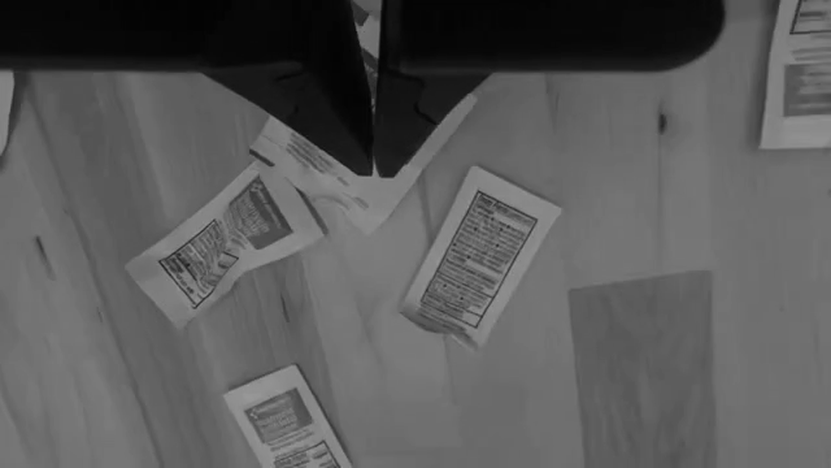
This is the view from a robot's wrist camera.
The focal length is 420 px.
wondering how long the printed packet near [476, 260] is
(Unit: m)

About 0.056 m.

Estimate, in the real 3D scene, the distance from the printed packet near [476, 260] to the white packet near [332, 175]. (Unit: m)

About 0.055 m.

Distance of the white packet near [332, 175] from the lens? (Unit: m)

About 0.137 m.

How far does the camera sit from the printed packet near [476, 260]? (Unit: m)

About 0.140 m.

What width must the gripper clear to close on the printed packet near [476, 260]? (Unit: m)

About 0.032 m.

